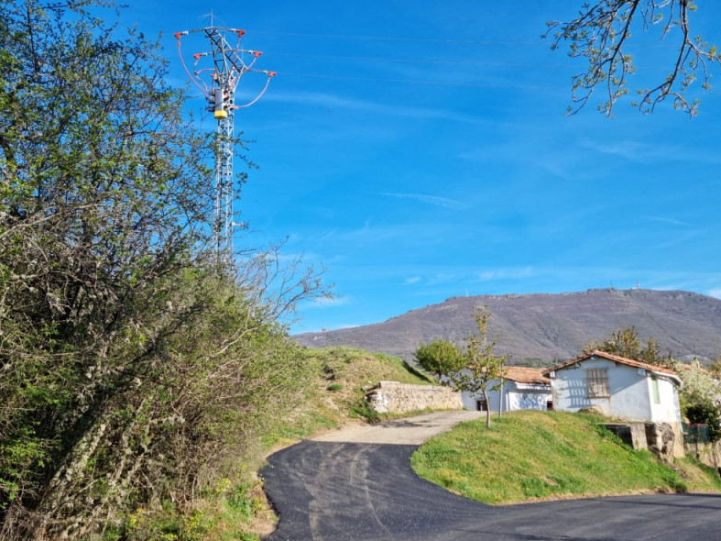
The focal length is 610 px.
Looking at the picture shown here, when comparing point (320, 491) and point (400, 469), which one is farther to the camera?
point (400, 469)

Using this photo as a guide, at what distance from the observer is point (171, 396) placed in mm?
8844

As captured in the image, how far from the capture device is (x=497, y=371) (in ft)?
85.5

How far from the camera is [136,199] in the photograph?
748 cm

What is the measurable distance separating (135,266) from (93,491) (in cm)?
304

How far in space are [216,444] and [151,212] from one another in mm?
4115

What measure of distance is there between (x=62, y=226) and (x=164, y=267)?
1.38 m

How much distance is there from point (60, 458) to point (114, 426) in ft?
2.69

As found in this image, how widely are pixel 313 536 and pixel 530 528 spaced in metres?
4.63

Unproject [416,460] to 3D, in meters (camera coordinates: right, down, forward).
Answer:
(1.68, 5.78, 18.84)

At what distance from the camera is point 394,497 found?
48.1 ft

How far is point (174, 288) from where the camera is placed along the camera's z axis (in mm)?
8304

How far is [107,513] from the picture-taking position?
8.15 metres

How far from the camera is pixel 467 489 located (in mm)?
17047

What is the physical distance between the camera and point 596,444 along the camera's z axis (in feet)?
84.9

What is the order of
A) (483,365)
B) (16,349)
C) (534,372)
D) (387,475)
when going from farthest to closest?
(534,372) > (483,365) > (387,475) > (16,349)

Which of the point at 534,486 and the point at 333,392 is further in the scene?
the point at 333,392

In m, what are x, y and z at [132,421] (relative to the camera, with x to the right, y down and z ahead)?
(-3.07, 2.02, 8.15)

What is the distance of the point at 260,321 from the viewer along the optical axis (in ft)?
33.5

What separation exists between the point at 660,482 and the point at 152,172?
24.5 m

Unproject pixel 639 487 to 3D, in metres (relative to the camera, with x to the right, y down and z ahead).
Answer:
(10.50, 8.16, 23.66)

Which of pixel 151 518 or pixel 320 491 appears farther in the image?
pixel 320 491

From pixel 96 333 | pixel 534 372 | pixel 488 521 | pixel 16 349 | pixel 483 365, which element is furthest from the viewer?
pixel 534 372
